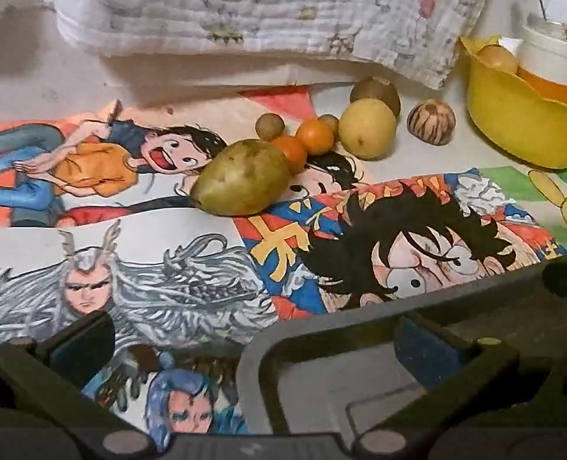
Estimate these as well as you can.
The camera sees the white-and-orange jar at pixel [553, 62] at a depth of 15.1 in.
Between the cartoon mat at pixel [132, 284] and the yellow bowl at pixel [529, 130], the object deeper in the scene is the yellow bowl.
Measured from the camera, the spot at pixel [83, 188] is 12.6 in away.
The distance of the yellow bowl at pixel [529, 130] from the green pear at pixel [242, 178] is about 12.7 in.
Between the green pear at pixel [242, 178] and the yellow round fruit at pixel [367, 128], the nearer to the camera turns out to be the green pear.
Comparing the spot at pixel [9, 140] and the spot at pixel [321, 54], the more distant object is the spot at pixel [321, 54].
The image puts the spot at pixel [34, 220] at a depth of 11.0 in.
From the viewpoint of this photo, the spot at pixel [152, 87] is 15.4 in away.
